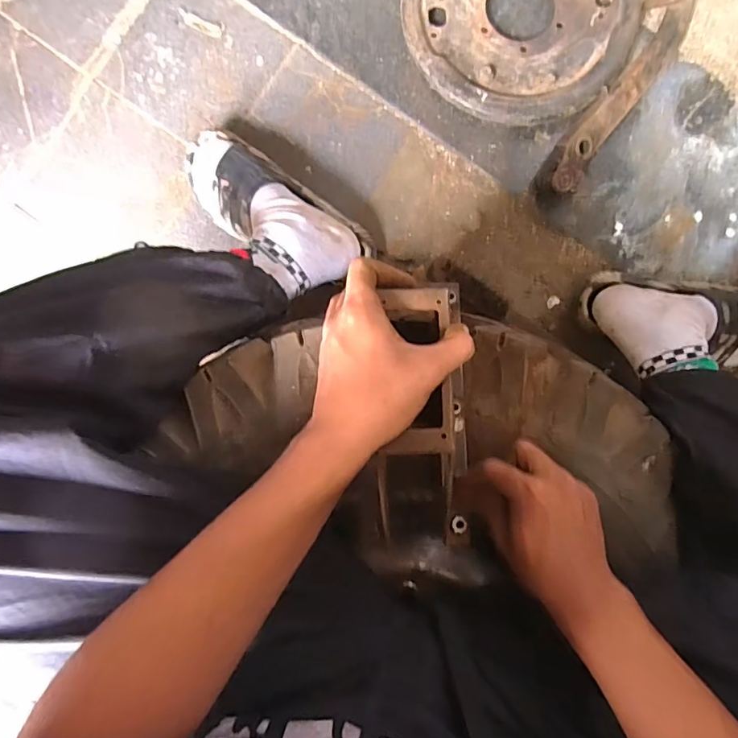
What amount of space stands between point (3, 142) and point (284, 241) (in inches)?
17.09

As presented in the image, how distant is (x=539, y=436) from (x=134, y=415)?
0.359 meters

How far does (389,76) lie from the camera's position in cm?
63.2

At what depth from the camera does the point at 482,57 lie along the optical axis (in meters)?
0.597

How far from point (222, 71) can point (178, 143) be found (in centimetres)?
11.0

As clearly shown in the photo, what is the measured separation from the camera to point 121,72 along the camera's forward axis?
66.3 cm

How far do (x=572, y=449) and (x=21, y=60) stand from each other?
32.36 inches

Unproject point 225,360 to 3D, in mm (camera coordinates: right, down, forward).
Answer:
(-137, -10, 504)

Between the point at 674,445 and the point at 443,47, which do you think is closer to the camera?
the point at 674,445

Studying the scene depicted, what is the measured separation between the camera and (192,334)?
0.466 meters

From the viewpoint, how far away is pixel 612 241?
62.5cm

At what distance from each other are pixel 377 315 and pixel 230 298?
215 millimetres

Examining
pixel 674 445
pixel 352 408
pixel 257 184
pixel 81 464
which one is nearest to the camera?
pixel 352 408

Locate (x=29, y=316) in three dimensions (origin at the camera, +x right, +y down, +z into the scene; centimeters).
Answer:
(-25.3, -4.1, 40.4)

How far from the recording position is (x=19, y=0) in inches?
25.97

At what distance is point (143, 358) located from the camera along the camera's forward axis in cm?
43.2

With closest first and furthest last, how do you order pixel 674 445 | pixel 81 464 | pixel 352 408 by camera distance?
pixel 352 408 → pixel 81 464 → pixel 674 445

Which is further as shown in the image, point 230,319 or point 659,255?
point 659,255

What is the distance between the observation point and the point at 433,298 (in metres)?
0.349

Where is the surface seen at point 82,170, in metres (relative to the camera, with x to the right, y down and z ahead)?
(-0.371, -0.264, 0.687)

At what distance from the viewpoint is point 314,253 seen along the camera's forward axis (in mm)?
564

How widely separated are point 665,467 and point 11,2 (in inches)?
37.51

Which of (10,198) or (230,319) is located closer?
(230,319)
